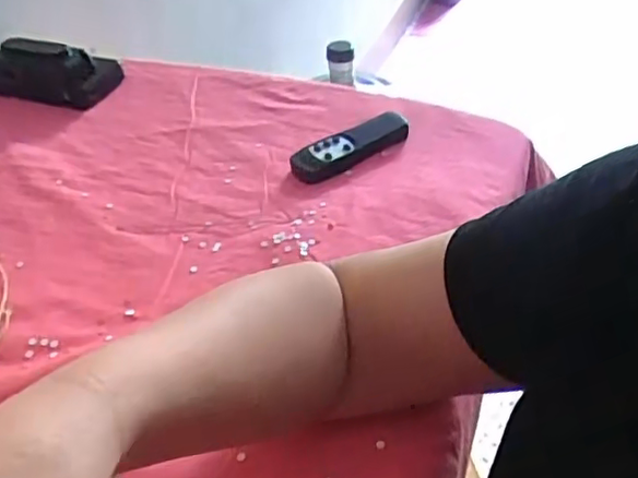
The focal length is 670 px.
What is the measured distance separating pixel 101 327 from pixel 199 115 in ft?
0.931

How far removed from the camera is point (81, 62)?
2.287 ft

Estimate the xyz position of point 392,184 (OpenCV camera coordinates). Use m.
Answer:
(0.062, -0.046, 0.561)

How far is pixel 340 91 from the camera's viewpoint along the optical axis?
67.2cm

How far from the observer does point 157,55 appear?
146.5 cm

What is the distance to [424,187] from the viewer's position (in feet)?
1.804

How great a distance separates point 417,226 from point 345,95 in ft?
0.676

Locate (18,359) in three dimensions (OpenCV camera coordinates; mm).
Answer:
(-203, 81, 448)

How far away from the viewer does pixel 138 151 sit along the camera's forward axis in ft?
2.055

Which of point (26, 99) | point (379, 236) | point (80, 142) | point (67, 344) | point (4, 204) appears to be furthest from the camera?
point (26, 99)

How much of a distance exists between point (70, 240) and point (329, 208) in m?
0.209

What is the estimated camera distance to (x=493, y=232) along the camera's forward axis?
1.079 feet

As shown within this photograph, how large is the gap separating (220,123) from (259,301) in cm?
36.9

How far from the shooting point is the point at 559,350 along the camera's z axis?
0.329 m

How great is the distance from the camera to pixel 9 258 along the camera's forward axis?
525mm

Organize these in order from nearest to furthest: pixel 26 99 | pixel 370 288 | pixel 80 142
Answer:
1. pixel 370 288
2. pixel 80 142
3. pixel 26 99

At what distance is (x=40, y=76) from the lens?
704 mm

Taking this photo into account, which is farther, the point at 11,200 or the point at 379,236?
the point at 11,200

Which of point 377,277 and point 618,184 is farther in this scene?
point 377,277

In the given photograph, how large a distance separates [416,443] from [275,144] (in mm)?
335

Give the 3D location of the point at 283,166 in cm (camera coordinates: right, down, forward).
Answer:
(-3.2, -6.6, 60.2)

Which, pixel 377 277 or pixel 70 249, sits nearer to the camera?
pixel 377 277

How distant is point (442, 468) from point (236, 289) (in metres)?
0.160
